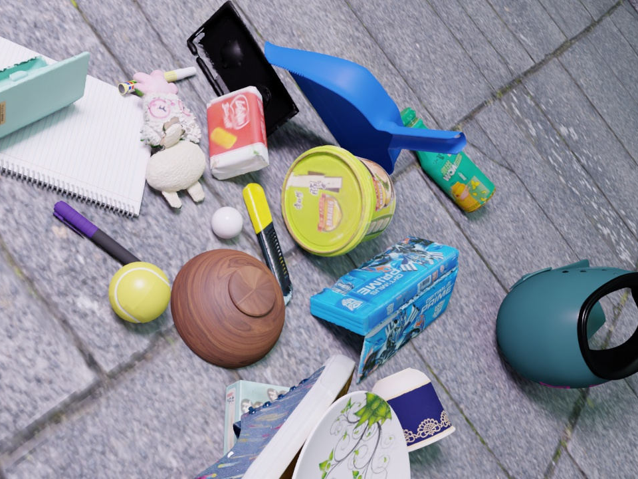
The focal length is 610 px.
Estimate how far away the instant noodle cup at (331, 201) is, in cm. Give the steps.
Edge pixels: (280, 201), (396, 201)
Physical span parallel to the image plane ≈ 15.6 cm
Span in pixels = 396 - 280 = 116 px
Distance = focal length · physical span / span in pixels = 610 · 15.6 / 116 = 82.0 cm
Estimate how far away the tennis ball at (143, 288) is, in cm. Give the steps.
Edge pixels: (108, 292), (170, 292)
Physical span parallel to the image plane ≈ 6.6 cm
Span in pixels = 170 - 108 = 62 px
Distance = focal length · physical span / span in pixels = 610 · 6.6 / 62 = 64.9 cm
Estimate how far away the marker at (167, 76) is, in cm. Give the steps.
Edge pixels: (119, 92), (196, 72)
Physical span parallel to the image plane ≈ 10.7 cm
Span in pixels = √((196 - 119)² + (92 - 72)²) = 80 px
Distance = focal length · physical span / span in pixels = 610 · 10.7 / 80 = 81.6 cm
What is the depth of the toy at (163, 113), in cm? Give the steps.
Edge pixels: (158, 70), (158, 146)
Physical span parallel to the image plane ≈ 9.8 cm
Span in pixels = 146 - 70 = 76 px
Distance = focal length · physical span / span in pixels = 610 · 9.8 / 76 = 78.7 cm
